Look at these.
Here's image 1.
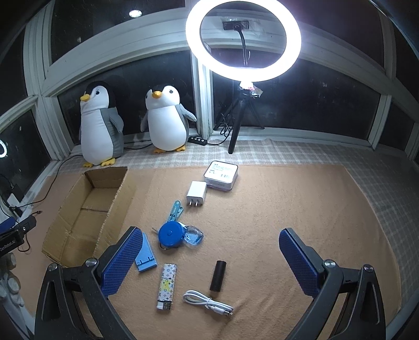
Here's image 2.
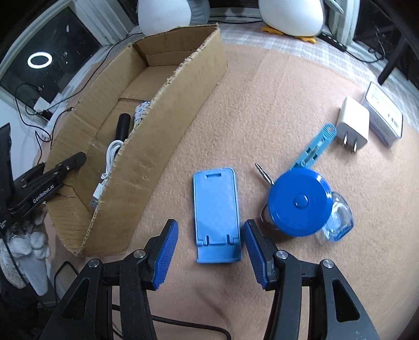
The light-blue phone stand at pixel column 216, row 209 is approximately 0.036m in width.
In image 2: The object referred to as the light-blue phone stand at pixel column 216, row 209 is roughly 0.079m long.
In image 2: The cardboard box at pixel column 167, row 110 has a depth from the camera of 0.111m.
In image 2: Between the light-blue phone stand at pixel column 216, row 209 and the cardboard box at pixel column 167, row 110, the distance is 0.087m.
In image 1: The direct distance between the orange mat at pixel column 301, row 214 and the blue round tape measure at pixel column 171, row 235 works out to 0.266m.
